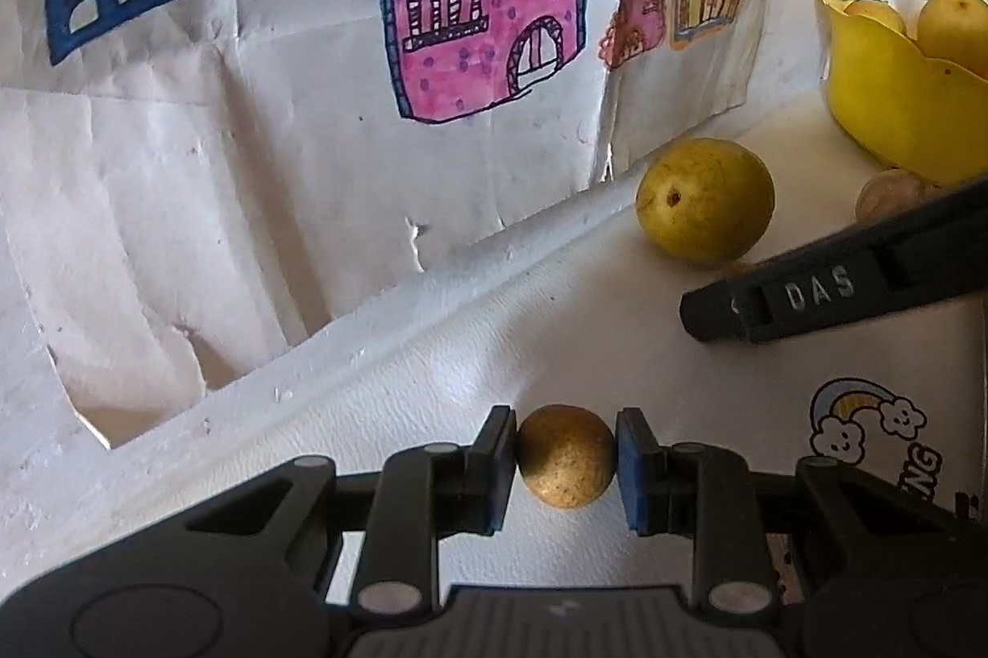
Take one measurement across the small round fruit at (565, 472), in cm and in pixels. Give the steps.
True size ≈ 2.7 cm
Opposite edges: (565, 404), (565, 510)
Size in pixels = 510 - 404 = 106 px
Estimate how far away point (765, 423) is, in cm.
18.8
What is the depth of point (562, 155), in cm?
20.6
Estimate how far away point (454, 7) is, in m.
0.14
